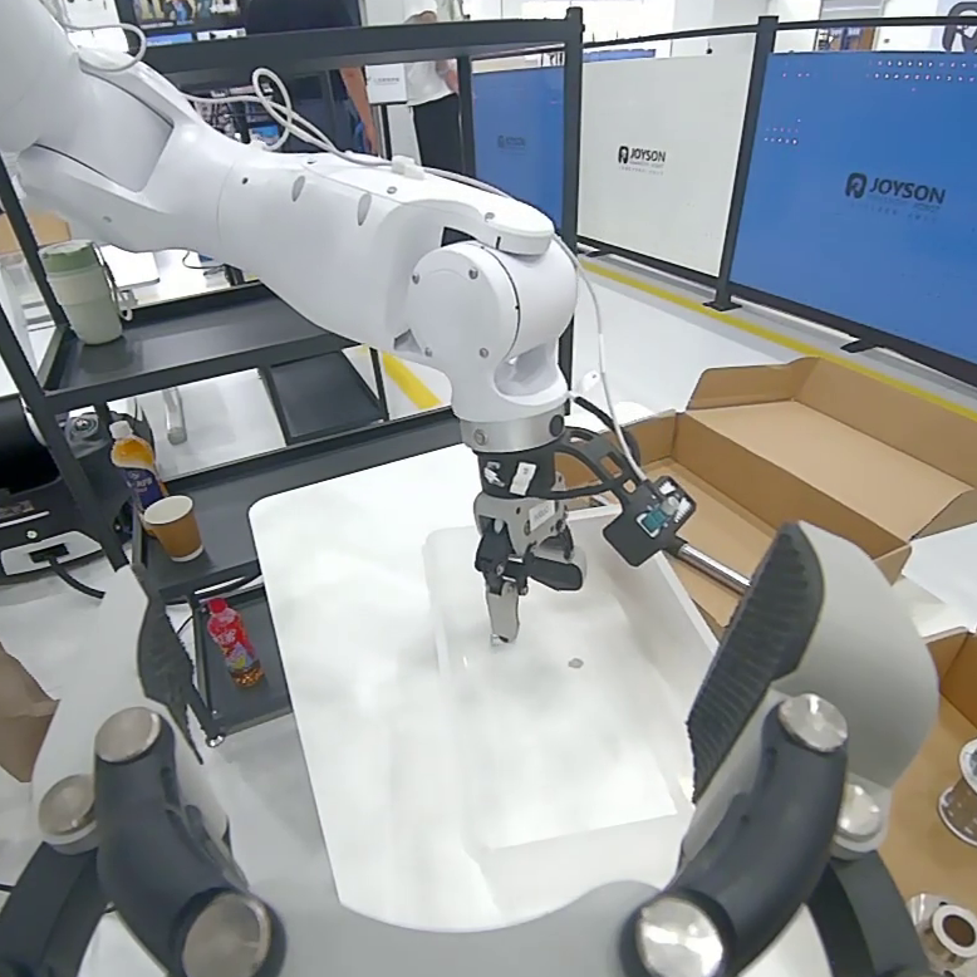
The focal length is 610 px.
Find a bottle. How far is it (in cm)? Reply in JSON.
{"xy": [231, 641], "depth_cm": 118.0}
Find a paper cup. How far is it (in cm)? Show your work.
Location: (178, 529)
Edge pixels: (162, 499), (181, 562)
Size in the image = √((181 − 162)² + (562 − 499)²) = 66 px
True size ≈ 11.9 cm
Distance = focal length × true size / size in the image = 610 × 11.9 / 66 = 110.0 cm
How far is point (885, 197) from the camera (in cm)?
211.1
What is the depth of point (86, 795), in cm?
7.5
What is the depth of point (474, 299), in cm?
35.0
